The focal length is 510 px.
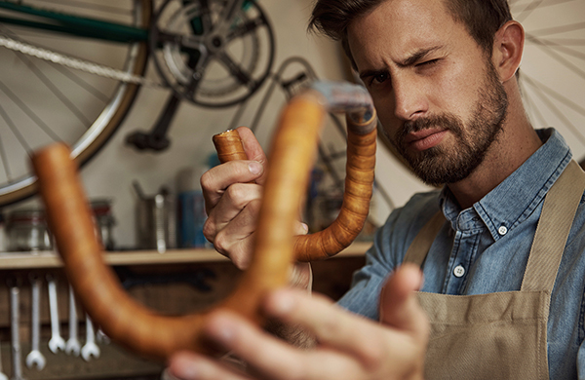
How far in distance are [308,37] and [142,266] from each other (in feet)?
3.16

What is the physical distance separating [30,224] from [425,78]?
3.36 ft

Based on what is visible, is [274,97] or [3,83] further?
[274,97]

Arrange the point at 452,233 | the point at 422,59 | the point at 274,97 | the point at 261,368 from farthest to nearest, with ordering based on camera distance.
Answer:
the point at 274,97 > the point at 452,233 > the point at 422,59 > the point at 261,368

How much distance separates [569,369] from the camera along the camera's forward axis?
677mm

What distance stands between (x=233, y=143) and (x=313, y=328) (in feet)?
1.26

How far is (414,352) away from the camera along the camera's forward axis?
33cm

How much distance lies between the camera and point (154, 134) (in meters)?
1.42

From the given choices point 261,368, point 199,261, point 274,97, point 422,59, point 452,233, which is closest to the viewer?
point 261,368

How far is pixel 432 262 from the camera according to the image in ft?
3.07

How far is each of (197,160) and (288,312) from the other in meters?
1.38

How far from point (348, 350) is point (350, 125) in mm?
277

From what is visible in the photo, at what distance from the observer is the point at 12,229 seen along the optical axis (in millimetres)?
1298

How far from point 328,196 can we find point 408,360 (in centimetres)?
128

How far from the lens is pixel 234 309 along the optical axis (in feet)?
0.93

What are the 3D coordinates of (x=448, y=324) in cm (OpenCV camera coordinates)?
(25, 21, 81)

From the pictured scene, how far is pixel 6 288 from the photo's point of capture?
1.34 m

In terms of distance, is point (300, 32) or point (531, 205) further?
point (300, 32)

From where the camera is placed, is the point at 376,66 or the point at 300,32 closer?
the point at 376,66

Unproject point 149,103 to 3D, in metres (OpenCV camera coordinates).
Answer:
(-0.44, -0.27, 1.58)

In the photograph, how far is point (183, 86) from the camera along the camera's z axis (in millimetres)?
1425

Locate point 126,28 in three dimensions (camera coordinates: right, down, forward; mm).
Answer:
(-454, -441, 1402)

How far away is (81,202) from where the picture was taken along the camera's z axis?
30 centimetres
